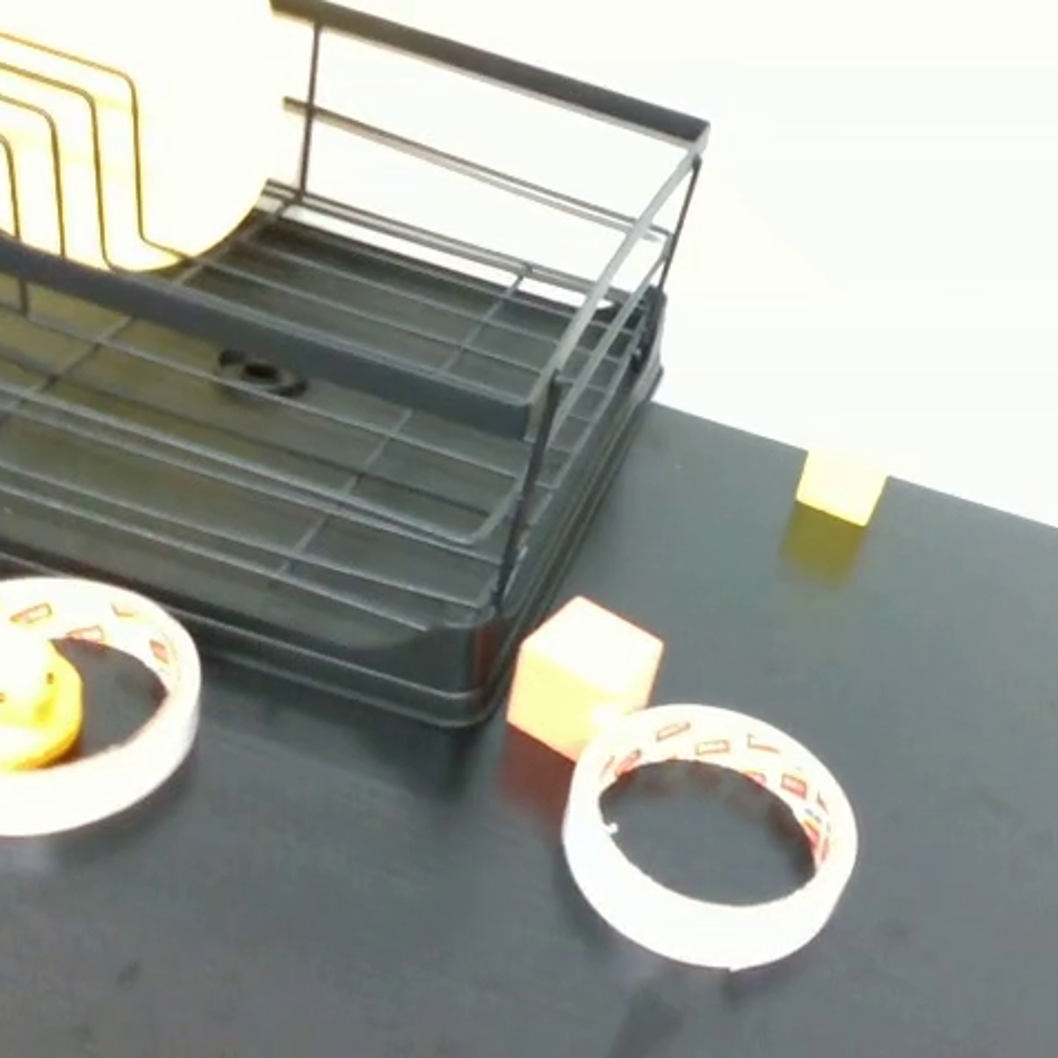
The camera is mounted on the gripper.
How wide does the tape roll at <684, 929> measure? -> ~92 mm
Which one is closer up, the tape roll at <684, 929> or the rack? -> The tape roll
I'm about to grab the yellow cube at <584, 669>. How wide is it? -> ~44 mm
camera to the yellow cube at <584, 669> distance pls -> ~450 mm
